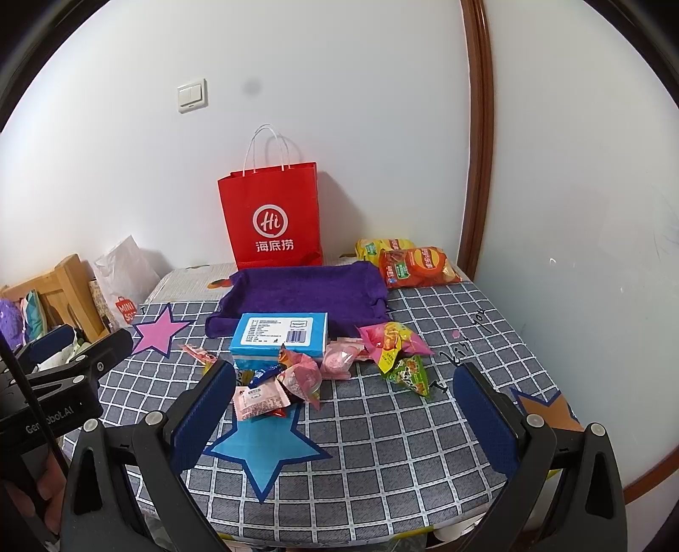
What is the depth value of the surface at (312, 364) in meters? 0.353
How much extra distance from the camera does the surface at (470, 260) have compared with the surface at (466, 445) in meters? 0.521
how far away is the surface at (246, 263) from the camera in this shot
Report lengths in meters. 0.643
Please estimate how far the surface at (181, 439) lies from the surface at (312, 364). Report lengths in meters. 0.298
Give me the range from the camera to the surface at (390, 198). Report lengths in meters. 0.711
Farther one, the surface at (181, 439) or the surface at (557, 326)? surface at (557, 326)
